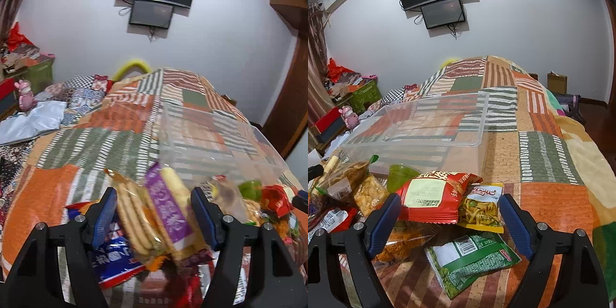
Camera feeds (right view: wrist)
depth check: the green cup at pixel (400, 176) beyond the orange snack bag at pixel (405, 241)? (Y/N)
Answer:
Y.
From the camera, how far is the green pea packet at pixel (473, 258), in m? Roughly is fine. Leave out the unit.
Answer:
0.10
Pixel (340, 211) — depth, in m? Roughly is fine. Leave out the unit.
Answer:
0.15
